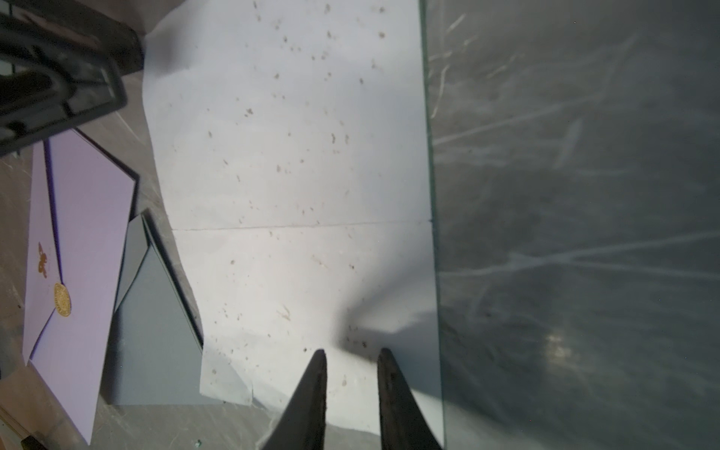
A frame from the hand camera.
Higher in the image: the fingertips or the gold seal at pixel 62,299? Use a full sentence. The gold seal at pixel 62,299 is higher in the image.
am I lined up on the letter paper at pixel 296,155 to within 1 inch no
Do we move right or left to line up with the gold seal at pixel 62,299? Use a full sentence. Relative to the gripper, the gold seal at pixel 62,299 is on the left.
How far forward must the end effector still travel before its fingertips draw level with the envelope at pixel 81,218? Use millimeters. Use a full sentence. Along the tool axis, the envelope at pixel 81,218 sits beyond the tool tip by 82 millimeters.
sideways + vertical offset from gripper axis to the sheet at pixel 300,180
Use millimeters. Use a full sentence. It's 21 millimeters to the left and 57 millimeters up in the gripper's frame.
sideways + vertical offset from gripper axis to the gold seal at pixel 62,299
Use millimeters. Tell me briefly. Shift 213 millimeters to the left and 43 millimeters down.
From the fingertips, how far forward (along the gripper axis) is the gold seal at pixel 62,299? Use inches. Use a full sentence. The fingertips would draw level with the gold seal at pixel 62,299 after a forward move of 3.0 inches.
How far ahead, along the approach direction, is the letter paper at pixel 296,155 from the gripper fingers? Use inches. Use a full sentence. Along the tool axis, the letter paper at pixel 296,155 sits beyond the tool tip by 1.3 inches.
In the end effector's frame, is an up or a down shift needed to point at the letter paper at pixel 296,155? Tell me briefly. Move the gripper up.
